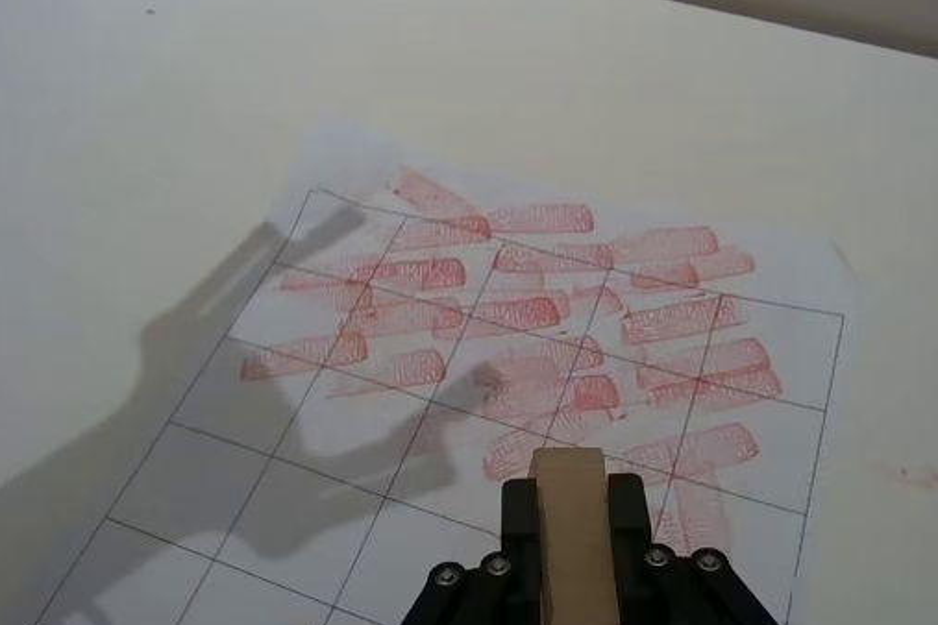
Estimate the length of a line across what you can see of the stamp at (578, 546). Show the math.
Real span ≈ 1.4 cm
Endpoints: (542, 549), (610, 545)
Apparent span = √((610 − 542)² + (549 − 545)²) = 68 px
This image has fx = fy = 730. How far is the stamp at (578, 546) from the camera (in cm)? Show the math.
Distance = focal length × real span ÷ apparent span = 730 × 1.4 ÷ 68 = 15.0 cm
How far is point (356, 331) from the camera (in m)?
0.252
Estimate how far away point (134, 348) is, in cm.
25.8
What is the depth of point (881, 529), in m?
0.207
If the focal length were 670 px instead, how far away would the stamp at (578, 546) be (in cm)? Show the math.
Distance = focal length × real span ÷ apparent span = 670 × 1.4 ÷ 68 = 13.8 cm
